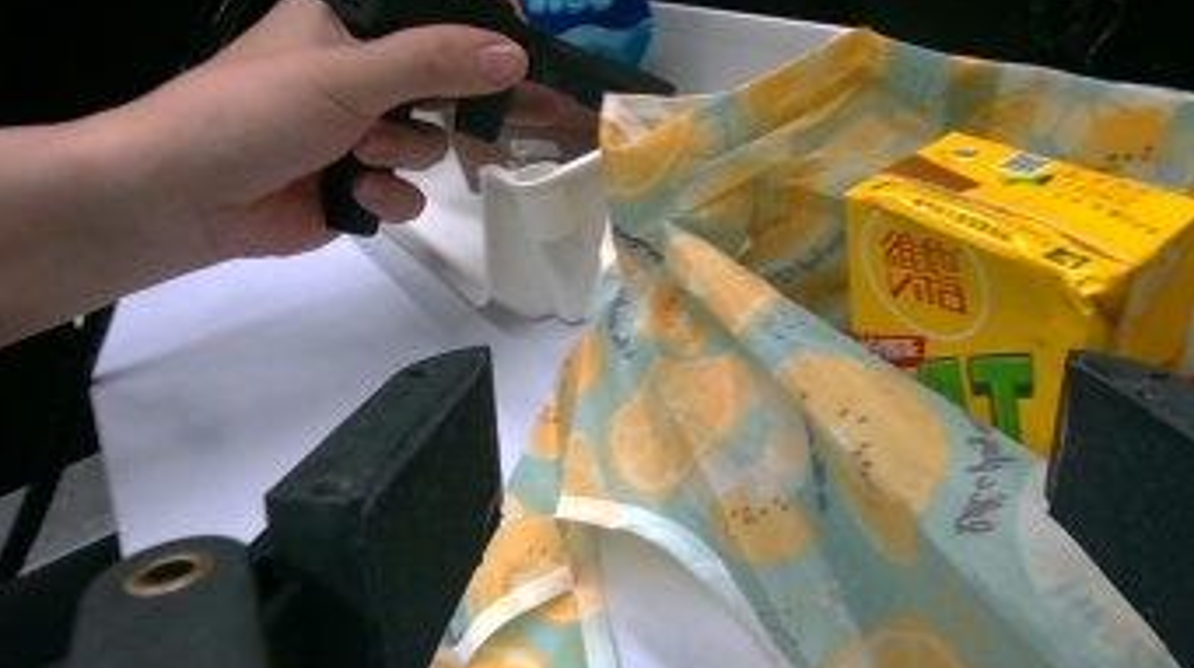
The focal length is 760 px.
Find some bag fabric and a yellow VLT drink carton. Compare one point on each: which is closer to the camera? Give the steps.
Bag fabric: at (740, 442), depth ≈ 19.5 cm
Yellow VLT drink carton: at (1024, 257), depth ≈ 14.3 cm
Depths: 14.3 < 19.5
Closer to the camera: yellow VLT drink carton
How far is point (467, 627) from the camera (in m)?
0.21
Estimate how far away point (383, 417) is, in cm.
7.6
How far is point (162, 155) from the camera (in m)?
0.25
